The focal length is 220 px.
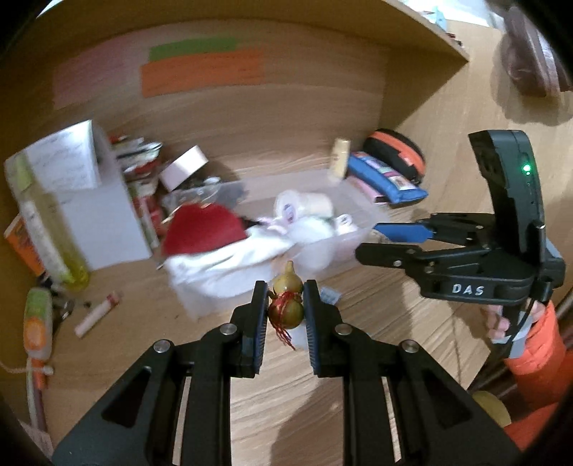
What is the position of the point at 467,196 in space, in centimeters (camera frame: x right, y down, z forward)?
(36.3, -7.2, 32.9)

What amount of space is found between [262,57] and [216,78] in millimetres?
90

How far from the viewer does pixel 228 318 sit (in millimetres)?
226

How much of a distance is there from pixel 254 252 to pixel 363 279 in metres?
0.169

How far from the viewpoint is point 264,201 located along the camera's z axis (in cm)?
34.6

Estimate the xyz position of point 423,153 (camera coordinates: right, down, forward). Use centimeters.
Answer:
(30.3, -17.5, 39.8)

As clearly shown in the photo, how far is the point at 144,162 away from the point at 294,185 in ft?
0.741

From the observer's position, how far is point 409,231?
0.182 metres

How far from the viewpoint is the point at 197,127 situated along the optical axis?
33.0 centimetres

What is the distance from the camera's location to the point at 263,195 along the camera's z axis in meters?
0.338

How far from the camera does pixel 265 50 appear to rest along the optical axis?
0.942 ft

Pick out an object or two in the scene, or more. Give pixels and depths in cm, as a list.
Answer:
- small gourd [287,305]: 10.5 cm

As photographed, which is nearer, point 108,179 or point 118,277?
point 108,179

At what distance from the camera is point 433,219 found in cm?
17.8

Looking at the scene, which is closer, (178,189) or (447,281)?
(447,281)

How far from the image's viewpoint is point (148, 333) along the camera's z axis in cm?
19.3

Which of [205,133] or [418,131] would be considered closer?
[205,133]

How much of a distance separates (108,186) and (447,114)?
0.578 m
